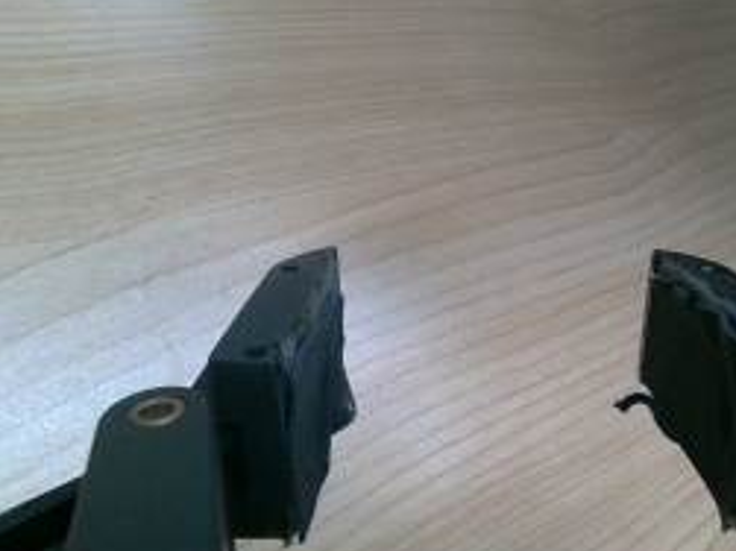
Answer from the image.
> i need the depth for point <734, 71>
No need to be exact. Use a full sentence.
The range from the camera to point <734, 71> is 26 cm.
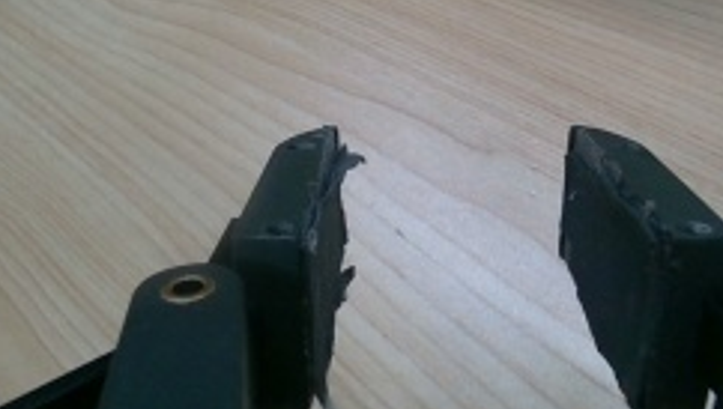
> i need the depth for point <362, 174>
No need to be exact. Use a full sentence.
The range from the camera to point <362, 174> is 19 cm.
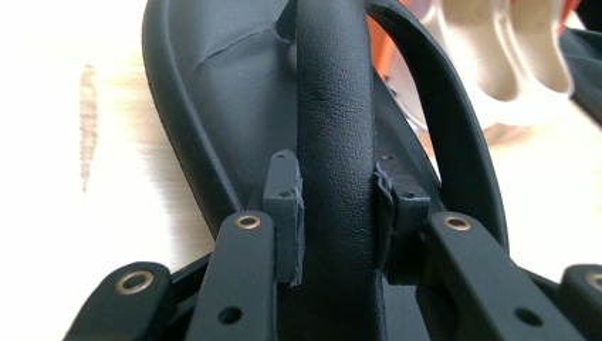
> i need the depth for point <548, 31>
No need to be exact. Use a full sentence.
The range from the camera to point <548, 31> is 28 cm.
